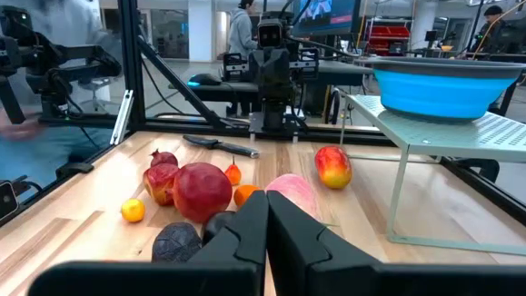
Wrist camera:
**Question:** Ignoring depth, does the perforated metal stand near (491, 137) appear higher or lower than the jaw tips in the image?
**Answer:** Higher.

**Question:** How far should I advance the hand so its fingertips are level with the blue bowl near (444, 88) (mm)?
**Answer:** ~288 mm.

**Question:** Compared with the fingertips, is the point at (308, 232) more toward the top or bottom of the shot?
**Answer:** Bottom.

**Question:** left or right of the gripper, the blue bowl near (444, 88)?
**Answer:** Right.

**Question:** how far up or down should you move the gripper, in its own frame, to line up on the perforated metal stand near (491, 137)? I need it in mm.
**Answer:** Down by 54 mm.

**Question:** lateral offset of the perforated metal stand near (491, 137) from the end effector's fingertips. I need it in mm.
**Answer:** Right by 302 mm.

